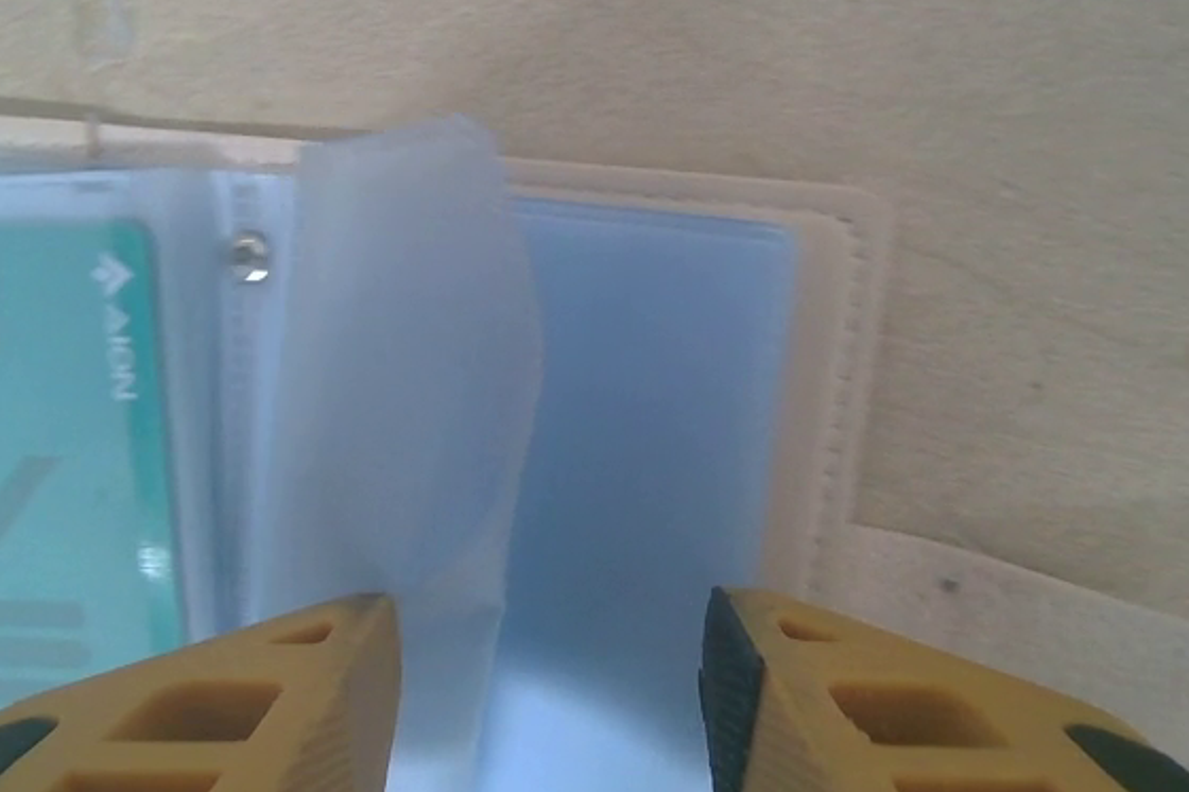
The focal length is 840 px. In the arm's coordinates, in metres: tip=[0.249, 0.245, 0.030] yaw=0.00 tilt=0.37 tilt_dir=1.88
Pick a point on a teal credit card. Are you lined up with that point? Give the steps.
Teal credit card: at (15, 461)
Spot straight below the gripper: (573, 571)
Gap right in the picture ≈ -0.074 m
Gap up in the picture ≈ 0.014 m
Picture right, in the arm's axes = (cos(yaw), sin(yaw)) = (cos(0.00), sin(0.00)) = (1.000, 0.000)
Picture up, in the arm's axes = (-sin(yaw), cos(yaw)) = (0.000, 1.000)
Move = gap right · picture right + gap up · picture up = -0.074 · (1.000, 0.000) + 0.014 · (0.000, 1.000) = (-0.074, 0.014) m
Goal = tip + move = (0.249, 0.245) + (-0.074, 0.014) = (0.175, 0.259) m
Distance to move = √((-0.074)² + 0.014²) = 0.075 m
Lined up (within 0.02 m)? 0.075 ≥ 0.02, so no
